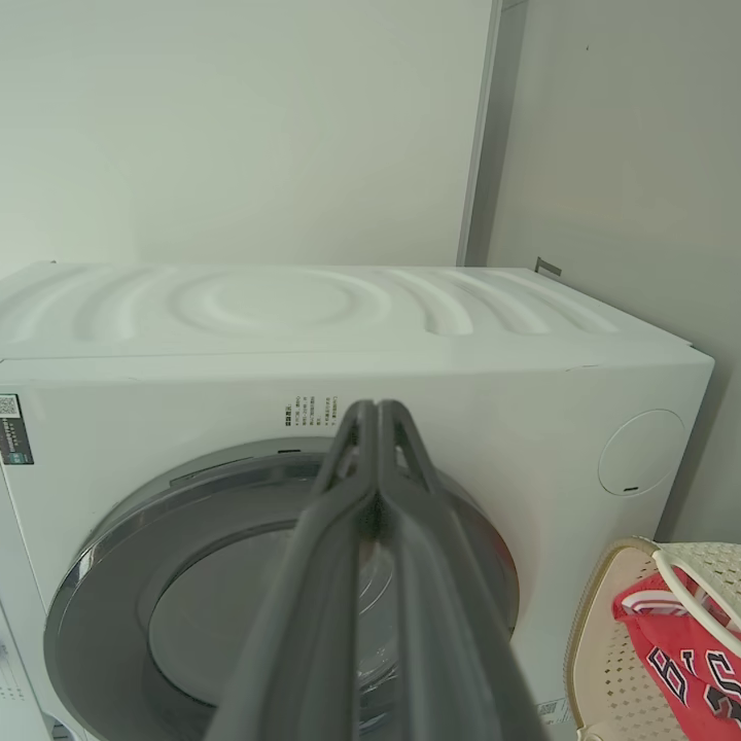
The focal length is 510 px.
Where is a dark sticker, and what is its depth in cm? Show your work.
Position in the image: (4, 402)
Opposite edges: (1, 394), (18, 464)
Size in pixels = sqrt((18 - 1)^2 + (464 - 394)^2) = 72 px
Actual size ≈ 5.8 cm
Distance = focal length * actual size / size in pixels = 510 * 5.8 / 72 = 41.1 cm
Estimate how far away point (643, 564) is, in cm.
47.7
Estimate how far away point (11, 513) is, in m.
0.412
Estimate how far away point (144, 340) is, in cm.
45.0
